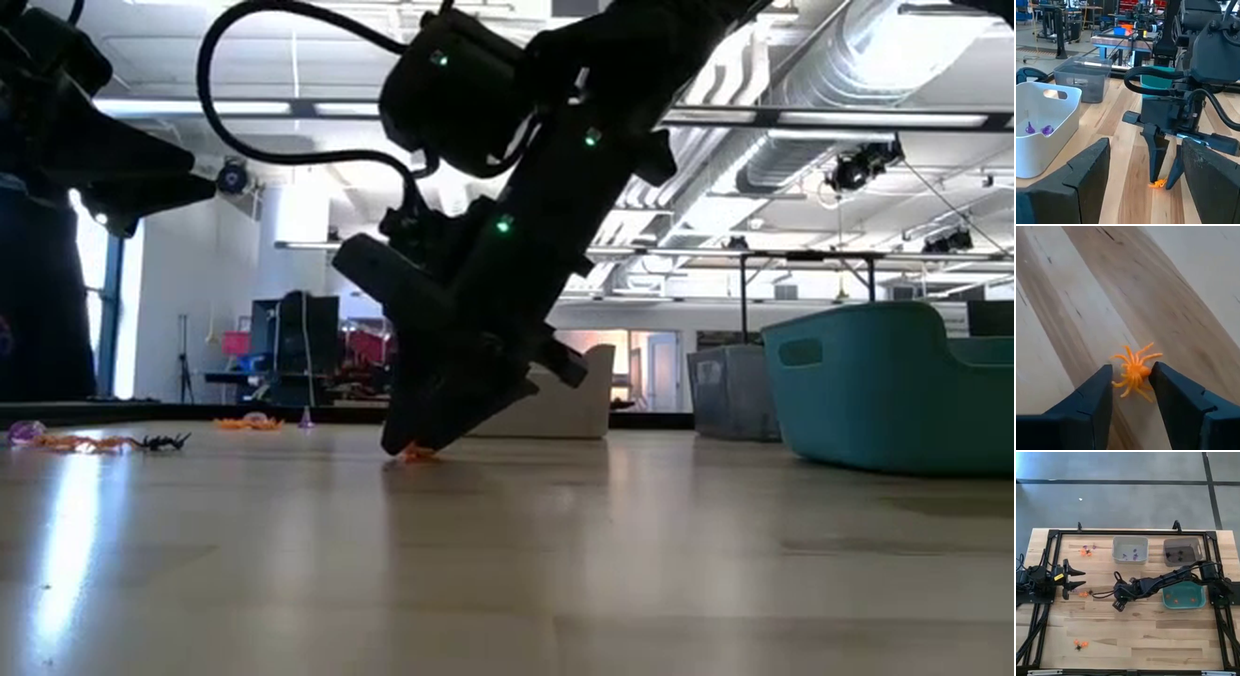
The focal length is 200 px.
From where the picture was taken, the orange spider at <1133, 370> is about 10.9 cm away.
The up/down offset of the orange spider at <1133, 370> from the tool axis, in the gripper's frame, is 0.1 cm up.
